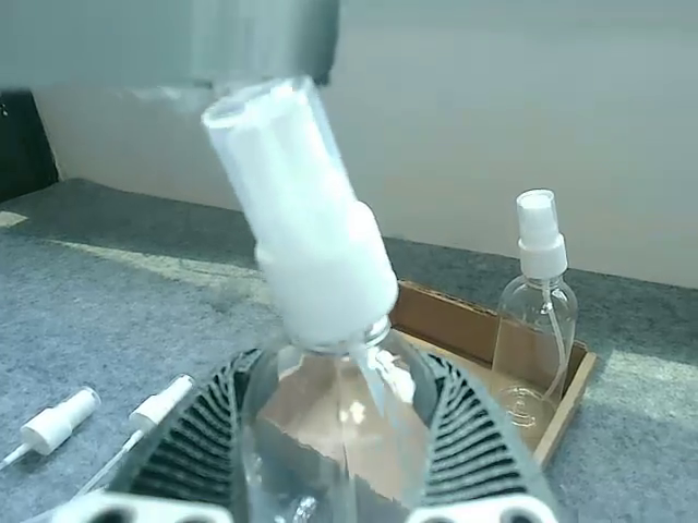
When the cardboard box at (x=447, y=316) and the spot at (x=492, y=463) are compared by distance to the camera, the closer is the spot at (x=492, y=463).
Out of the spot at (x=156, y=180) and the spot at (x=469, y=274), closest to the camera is the spot at (x=469, y=274).
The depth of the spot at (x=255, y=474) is 9.8 cm.
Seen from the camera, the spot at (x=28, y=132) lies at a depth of 66.4 cm.
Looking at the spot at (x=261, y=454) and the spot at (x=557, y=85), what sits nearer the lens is the spot at (x=261, y=454).
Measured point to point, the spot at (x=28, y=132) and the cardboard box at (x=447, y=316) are 63.5 cm apart.
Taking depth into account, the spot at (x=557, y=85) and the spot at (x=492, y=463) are 38.9 cm apart.
